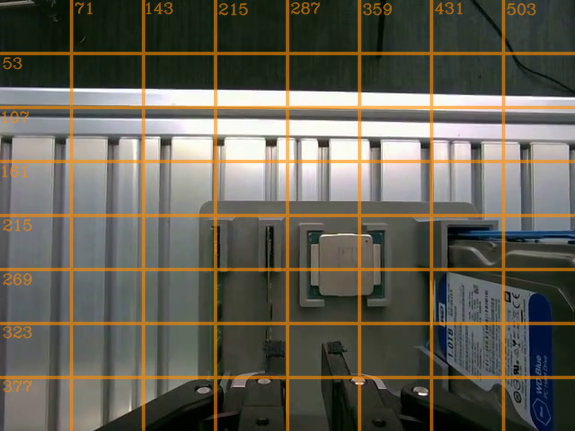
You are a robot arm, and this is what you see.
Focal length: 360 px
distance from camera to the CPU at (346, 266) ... 0.246 m.
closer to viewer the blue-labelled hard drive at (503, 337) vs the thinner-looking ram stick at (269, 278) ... The blue-labelled hard drive.
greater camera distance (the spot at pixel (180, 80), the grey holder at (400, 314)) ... The spot at pixel (180, 80).
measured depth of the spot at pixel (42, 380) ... 0.258 m.
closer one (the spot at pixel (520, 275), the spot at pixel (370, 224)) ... The spot at pixel (520, 275).
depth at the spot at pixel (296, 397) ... 0.255 m.
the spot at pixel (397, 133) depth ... 0.274 m.
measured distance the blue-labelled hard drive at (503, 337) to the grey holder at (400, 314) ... 0.091 m.
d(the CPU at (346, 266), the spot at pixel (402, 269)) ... 0.047 m.
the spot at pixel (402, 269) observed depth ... 0.262 m.
